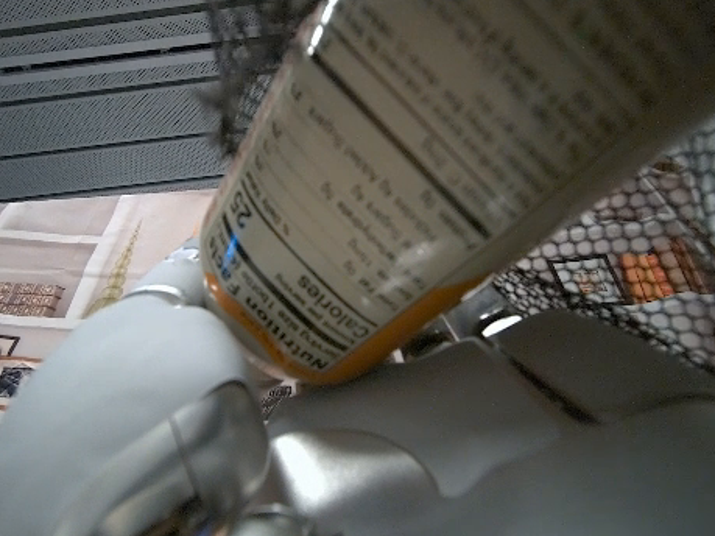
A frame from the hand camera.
the slotted vent at (84, 59) distance from viewpoint (centimetres) ... 104.9
sensor-to-point (112, 206) distance (centimetres) ... 63.6
point (55, 130) z-depth (centimetres) ... 117.6
direct distance the slotted vent at (84, 59)–point (5, 315) (centimetres) ... 96.0
lens-to-point (49, 14) distance (centimetres) ... 95.1
camera range to point (556, 351) (centimetres) ... 6.6
point (697, 260) depth from viewpoint (centimetres) ... 69.1
less depth (point (5, 315) vs point (634, 265)) ... point (5, 315)
